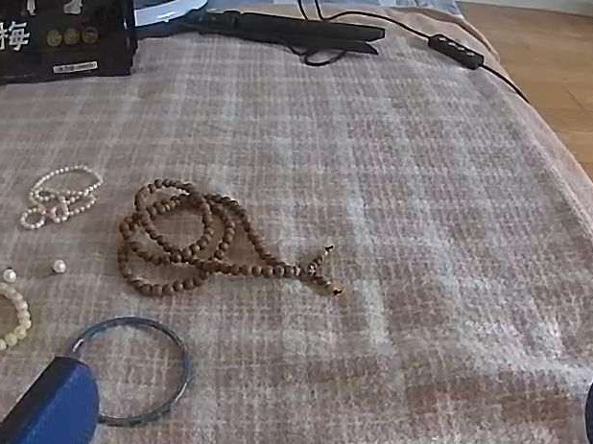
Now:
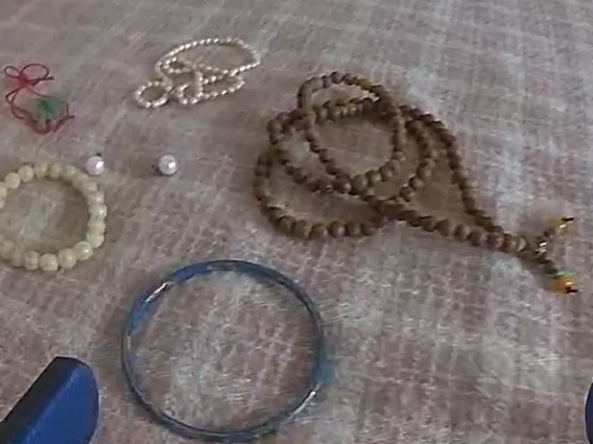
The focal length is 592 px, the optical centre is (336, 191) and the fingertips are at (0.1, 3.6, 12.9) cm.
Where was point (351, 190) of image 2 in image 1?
[182, 259]
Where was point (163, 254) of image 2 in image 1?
[73, 324]
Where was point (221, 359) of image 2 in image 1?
[126, 376]
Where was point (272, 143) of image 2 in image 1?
[124, 238]
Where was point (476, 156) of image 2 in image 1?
[262, 220]
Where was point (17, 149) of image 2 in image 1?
out of view
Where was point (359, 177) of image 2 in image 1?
[185, 250]
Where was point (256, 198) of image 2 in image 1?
[123, 277]
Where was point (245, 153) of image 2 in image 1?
[108, 249]
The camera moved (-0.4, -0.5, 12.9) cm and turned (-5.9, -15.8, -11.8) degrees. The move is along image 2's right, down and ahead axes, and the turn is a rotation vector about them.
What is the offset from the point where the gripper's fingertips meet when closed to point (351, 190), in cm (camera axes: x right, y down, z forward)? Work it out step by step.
Same point in image 1: (182, 259)
Lens distortion: small
Without the rotation = (182, 259) rotated by (5.9, 15.8, 11.8) degrees = (344, 181)
Parallax in y = 181 - 190 = -9 px, too small to triangulate
Depth by eye ≈ 24.1 cm
Right of the camera = (x - centre x) · depth / focal length = (351 - 336) · 24.1 / 592 = 0.6 cm
Down from the camera = (y - centre y) · depth / focal length = (190 - 191) · 24.1 / 592 = 0.0 cm
From the fingertips = (right, down, depth) - fingertips = (0.6, 0.0, 24.1) - (0.1, 3.6, 12.9) = (0.5, -3.6, 11.2) cm
If I closed now, would that point be between the fingertips? no
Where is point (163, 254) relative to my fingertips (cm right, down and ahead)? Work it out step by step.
Same point in image 1: (73, 324)
Lens distortion: too large to triangulate
Depth by eye ≈ 22.0 cm
Right of the camera ≈ -6.7 cm
Down from the camera ≈ 2.4 cm
From the fingertips = (right, down, depth) - fingertips = (-6.7, 2.4, 22.0) - (0.1, 3.6, 12.9) = (-6.8, -1.2, 9.1) cm
If I closed now, would that point be between the fingertips? no
